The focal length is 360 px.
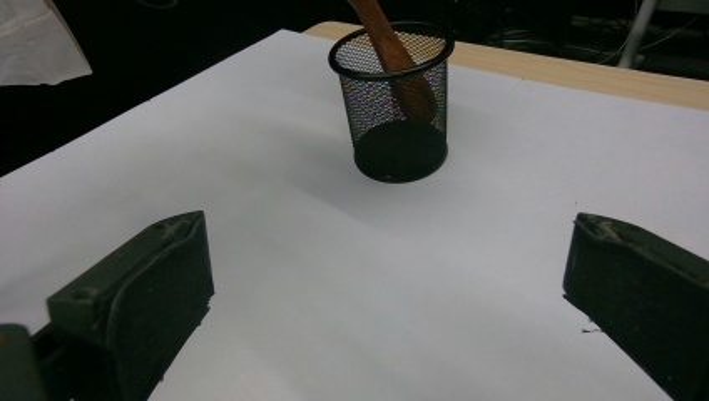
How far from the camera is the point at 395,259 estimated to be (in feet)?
0.811

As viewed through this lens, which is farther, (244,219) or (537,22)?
(537,22)

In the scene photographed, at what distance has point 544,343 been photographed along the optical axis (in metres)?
0.193

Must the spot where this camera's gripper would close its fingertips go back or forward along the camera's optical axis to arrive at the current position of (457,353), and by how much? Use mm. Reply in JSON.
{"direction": "forward", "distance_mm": 85}

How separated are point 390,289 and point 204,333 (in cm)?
12.1

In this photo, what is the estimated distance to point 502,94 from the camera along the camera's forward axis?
0.364 meters

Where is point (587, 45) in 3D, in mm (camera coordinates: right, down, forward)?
(998, -658, 1538)

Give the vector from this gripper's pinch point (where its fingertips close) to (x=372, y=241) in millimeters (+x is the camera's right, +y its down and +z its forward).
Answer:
(4, 23, 149)

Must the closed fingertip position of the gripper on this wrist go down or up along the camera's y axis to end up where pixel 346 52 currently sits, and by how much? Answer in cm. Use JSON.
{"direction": "up", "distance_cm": 12.0}

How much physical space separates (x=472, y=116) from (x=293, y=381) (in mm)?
275

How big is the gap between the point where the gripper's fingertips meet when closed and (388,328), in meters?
0.123

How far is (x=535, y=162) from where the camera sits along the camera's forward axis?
0.947ft

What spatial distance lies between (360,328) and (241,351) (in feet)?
0.240

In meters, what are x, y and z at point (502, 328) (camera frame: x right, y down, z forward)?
(0.083, 0.072, 0.203)

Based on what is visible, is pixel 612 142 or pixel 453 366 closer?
pixel 453 366

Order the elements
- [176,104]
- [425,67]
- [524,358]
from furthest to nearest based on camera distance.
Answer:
[176,104]
[425,67]
[524,358]

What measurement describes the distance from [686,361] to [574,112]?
0.319 meters

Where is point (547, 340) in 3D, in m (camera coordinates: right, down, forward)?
(0.104, 0.075, 0.194)

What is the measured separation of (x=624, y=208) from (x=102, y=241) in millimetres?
404

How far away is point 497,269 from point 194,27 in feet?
2.467

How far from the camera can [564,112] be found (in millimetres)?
327

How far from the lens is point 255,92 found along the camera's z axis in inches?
17.85

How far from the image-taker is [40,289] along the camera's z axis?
0.916 ft

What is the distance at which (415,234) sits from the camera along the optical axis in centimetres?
25.9

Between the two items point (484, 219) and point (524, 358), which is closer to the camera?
point (524, 358)

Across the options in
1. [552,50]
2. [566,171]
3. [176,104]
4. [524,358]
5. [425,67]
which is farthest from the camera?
[552,50]

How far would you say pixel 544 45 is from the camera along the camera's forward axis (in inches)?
61.10
